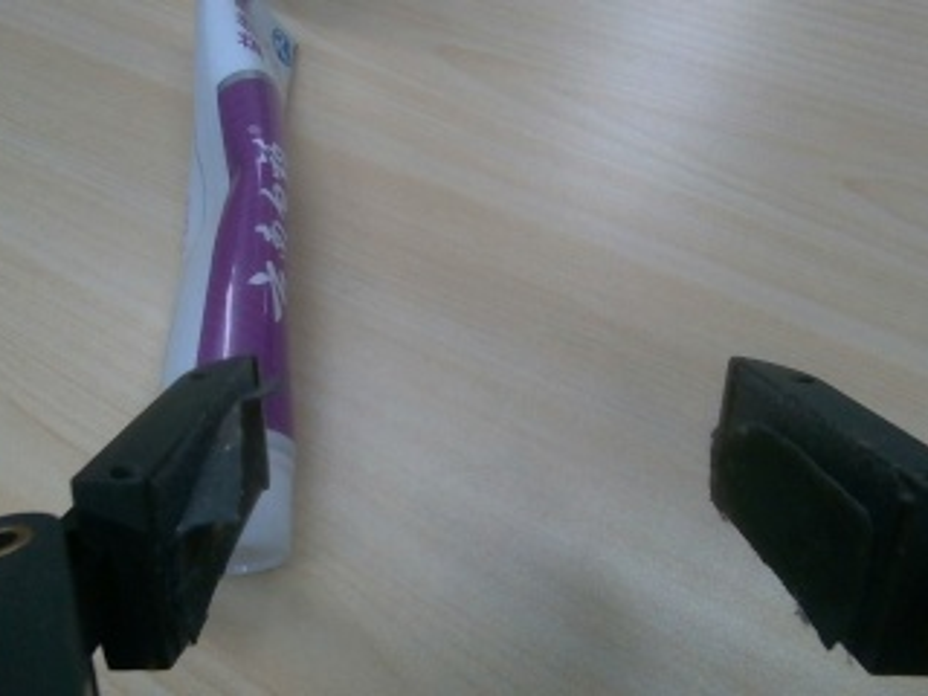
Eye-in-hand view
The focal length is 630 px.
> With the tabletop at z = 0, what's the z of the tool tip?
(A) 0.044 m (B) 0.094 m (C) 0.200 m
A
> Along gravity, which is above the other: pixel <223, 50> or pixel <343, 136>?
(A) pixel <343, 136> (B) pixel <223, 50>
B
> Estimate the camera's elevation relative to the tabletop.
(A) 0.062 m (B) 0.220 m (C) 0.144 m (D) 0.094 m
C
